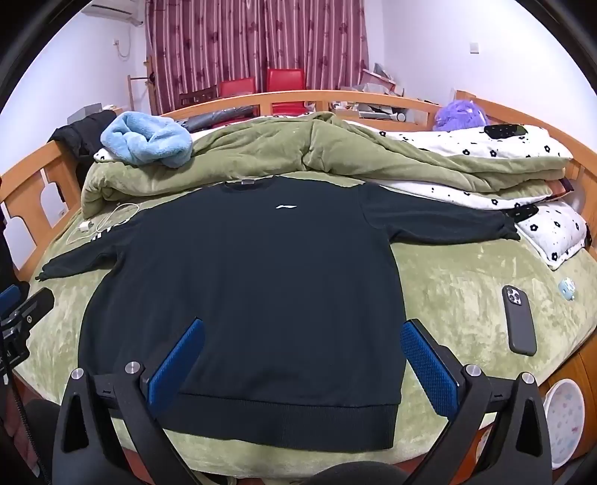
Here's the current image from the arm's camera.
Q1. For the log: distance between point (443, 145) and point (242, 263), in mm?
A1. 748 mm.

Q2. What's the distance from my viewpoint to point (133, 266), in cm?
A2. 38.7 cm.

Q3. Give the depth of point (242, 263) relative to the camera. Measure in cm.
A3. 39.1 cm.

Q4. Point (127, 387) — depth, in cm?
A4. 5.0 cm.

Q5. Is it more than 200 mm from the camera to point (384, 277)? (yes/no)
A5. Yes.

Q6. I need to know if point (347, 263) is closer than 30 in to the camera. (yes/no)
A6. Yes.

